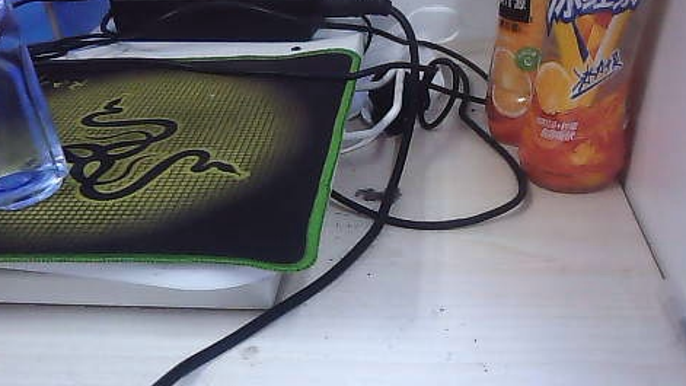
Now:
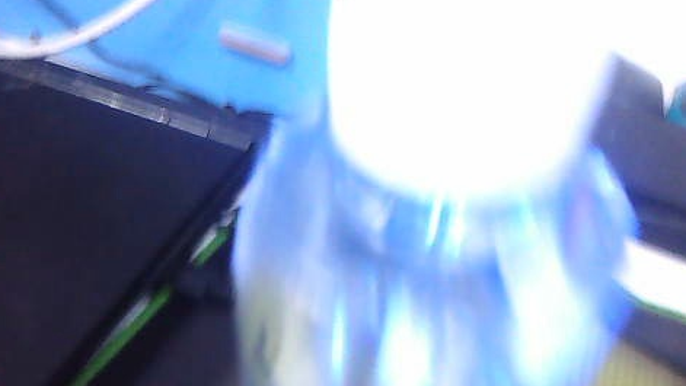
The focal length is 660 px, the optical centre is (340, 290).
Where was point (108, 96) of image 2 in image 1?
out of view
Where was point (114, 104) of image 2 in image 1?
out of view
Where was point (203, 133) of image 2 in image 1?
out of view
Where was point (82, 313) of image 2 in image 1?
out of view
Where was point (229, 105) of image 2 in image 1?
out of view
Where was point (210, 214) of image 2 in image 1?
out of view
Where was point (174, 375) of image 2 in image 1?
out of view
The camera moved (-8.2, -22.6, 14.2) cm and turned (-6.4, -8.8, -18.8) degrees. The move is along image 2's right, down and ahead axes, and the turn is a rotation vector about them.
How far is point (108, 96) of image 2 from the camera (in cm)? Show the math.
Match in image 1: out of view, so can't triangulate
Depth by eye ≈ 34.3 cm
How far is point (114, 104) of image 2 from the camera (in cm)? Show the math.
Match in image 1: out of view, so can't triangulate
Depth by eye ≈ 33.8 cm
